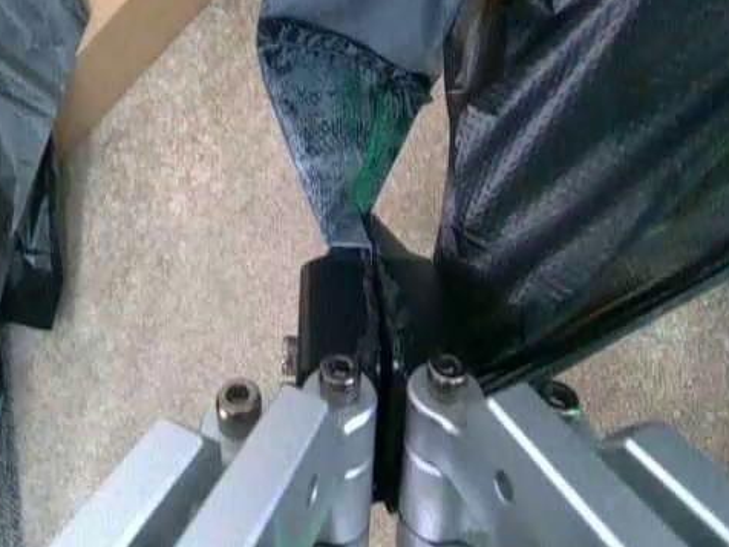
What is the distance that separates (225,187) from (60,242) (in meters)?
0.159

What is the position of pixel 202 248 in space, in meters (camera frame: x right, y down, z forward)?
(-0.125, -0.014, 0.372)

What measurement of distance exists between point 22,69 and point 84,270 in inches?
4.94

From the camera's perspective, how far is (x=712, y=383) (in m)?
0.297

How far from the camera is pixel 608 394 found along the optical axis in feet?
1.007

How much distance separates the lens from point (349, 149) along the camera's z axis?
0.124 metres

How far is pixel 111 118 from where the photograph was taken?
40.0 cm

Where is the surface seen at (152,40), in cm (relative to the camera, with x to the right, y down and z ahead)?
(-17.0, -14.0, 37.8)

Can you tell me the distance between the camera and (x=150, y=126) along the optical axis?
39.1 centimetres

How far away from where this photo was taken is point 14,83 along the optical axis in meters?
0.341

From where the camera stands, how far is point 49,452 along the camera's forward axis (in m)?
0.384

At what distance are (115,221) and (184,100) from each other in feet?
0.310

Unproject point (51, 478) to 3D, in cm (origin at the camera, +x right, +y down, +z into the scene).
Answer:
(-25.3, 12.5, 38.2)

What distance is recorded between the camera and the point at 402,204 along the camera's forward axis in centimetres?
34.6

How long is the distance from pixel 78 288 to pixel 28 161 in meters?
0.086

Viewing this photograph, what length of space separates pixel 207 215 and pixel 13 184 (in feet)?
0.496

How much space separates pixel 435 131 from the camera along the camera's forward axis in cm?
34.6

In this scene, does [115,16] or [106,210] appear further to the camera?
[106,210]

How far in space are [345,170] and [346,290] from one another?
25 millimetres
